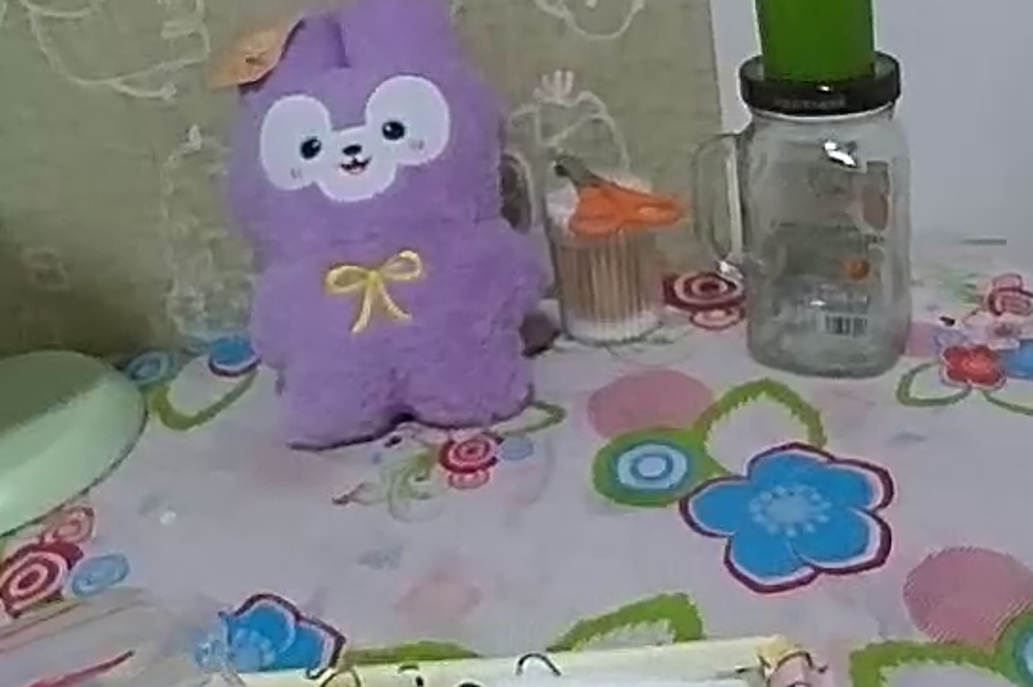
### Do you know how wide the purple plush @ (393,285) is? Roughly is fine. Answer in a sentence.
The purple plush @ (393,285) has a width of 121 mm.

### Camera-to-purple plush @ (393,285) range? Roughly is fine. Answer in a sentence.
The purple plush @ (393,285) has a depth from the camera of 527 mm.

